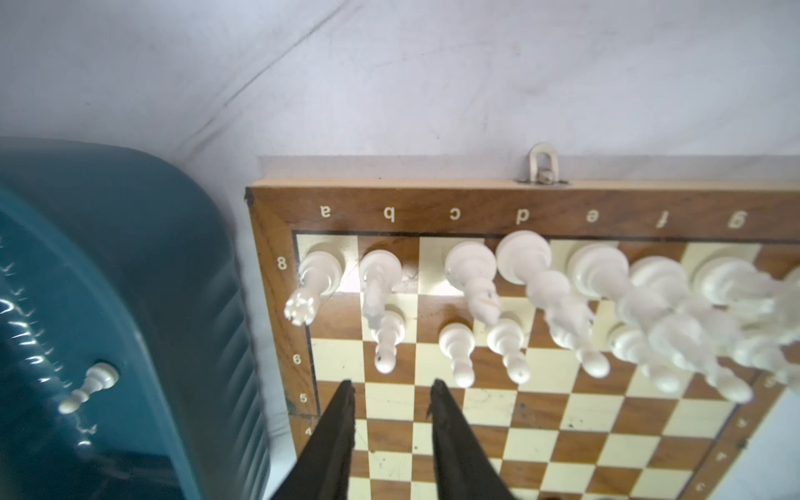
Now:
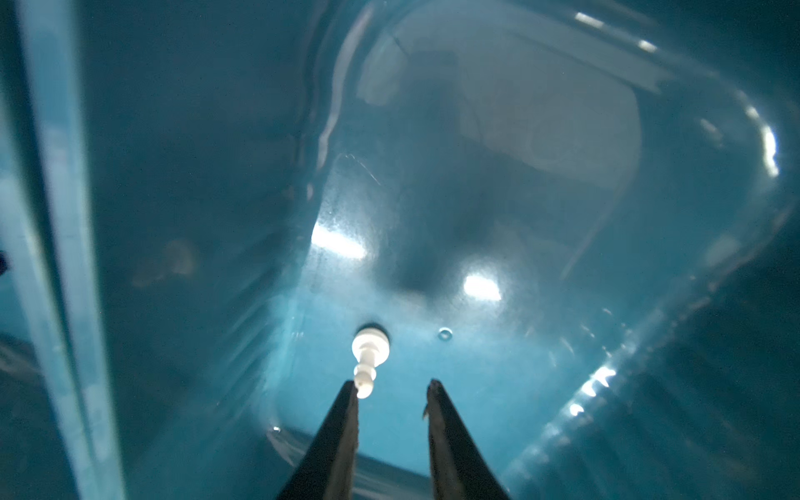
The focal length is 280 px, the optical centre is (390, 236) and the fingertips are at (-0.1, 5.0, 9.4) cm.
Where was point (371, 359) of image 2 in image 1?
[89, 387]
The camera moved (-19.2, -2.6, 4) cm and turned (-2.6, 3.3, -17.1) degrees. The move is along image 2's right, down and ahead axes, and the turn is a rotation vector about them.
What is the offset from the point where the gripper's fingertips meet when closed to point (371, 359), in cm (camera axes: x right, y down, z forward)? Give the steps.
Match in image 1: (89, 387)
Lens distortion: small
Without the rotation = (89, 387) rotated by (2.6, -3.3, 17.1) degrees = (26, 279)
Parallax in x = 26 - 371 = -345 px
Pixels from centre = 26 - 390 = -364 px
Depth = (focal length * move right - pixels from centre * move ahead) / parallax = (280 * (-19.2) - (-364) * 4) / (-345) = (-5376 - (-1456)) / (-345) = -3920 / (-345) = 11.4 cm
Right of the camera: about -0.8 cm
Down from the camera: about 4.7 cm
Offset = (right, down, depth) - fingertips = (-0.8, 4.7, 11.4) - (-0.1, 5.0, 9.4) = (-0.7, -0.3, 2.0) cm
Between the fingers? no
